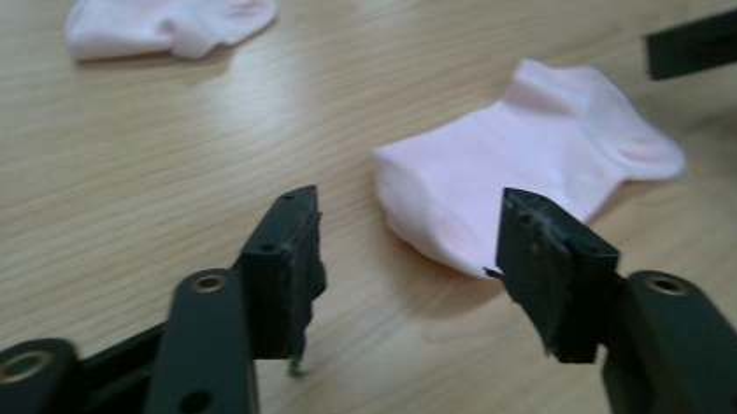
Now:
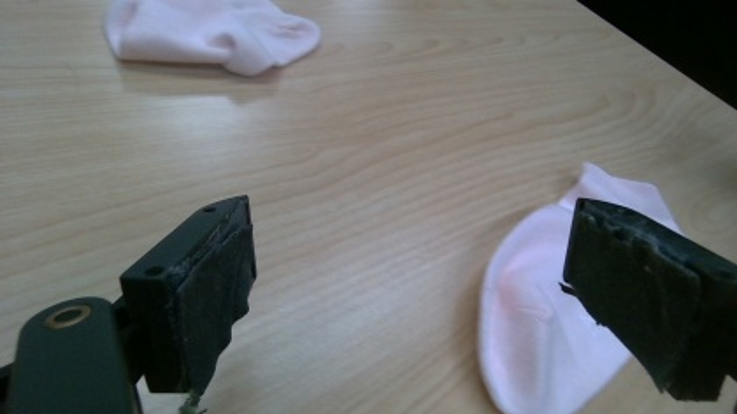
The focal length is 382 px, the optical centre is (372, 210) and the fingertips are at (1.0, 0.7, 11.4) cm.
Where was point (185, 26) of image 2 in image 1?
[131, 20]
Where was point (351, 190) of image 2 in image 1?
[289, 154]
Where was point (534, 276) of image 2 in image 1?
[466, 210]
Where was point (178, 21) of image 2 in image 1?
[123, 16]
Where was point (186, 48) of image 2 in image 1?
[131, 40]
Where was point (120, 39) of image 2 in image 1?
[70, 42]
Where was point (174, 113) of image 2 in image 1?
[121, 102]
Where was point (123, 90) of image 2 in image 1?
[77, 88]
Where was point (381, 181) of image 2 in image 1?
[324, 142]
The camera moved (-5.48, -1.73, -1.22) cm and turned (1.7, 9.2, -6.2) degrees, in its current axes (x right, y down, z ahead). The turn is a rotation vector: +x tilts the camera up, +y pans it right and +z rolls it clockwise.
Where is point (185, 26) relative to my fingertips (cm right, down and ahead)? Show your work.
Match in image 1: (131, 20)
Lens distortion: small
Without the rotation = (131, 20) rotated by (-1.7, -9.2, 6.2) degrees = (65, -19)
Shift in x = 65 − 185 = -120 px
Pixels from centre = 65 − 372 = -307 px
Depth = (focal length × move right − pixels from centre × move ahead) / shift = (382 × (-5.48) − (-307) × (-1.22)) / (-120) = (-2093.36 − 374.54) / (-120) = -2467.9 / (-120) = 20.6 cm
Right of the camera = (x − centre x) × depth / focal length = (185 − 372) × 20.6 / 382 = -10.1 cm
Down from the camera = (y − centre y) × depth / focal length = (26 − 210) × 20.6 / 382 = -9.9 cm
From the fingertips = (right, down, depth) − fingertips = (-10.1, -9.9, 20.6) − (1.0, 0.7, 11.4) = (-11.1, -10.6, 9.2) cm
Is that point where the fingertips would close? no
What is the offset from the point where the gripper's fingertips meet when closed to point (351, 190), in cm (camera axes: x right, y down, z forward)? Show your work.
Match in image 1: (289, 154)
Lens distortion: small
Without the rotation = (289, 154) rotated by (-1.7, -9.2, 6.2) degrees = (229, 151)
Shift in x = 229 − 351 = -122 px
Pixels from centre = 229 − 372 = -143 px
Depth = (focal length × move right − pixels from centre × move ahead) / shift = (382 × (-5.48) − (-143) × (-1.22)) / (-122) = (-2093.36 − 174.46) / (-122) = -2267.82 / (-122) = 18.6 cm
Right of the camera = (x − centre x) × depth / focal length = (351 − 372) × 18.6 / 382 = -1.0 cm
Down from the camera = (y − centre y) × depth / focal length = (190 − 210) × 18.6 / 382 = -1.0 cm
From the fingertips = (right, down, depth) − fingertips = (-1.0, -1.0, 18.6) − (1.0, 0.7, 11.4) = (-2.0, -1.7, 7.2) cm
Is that point where the fingertips would close? no
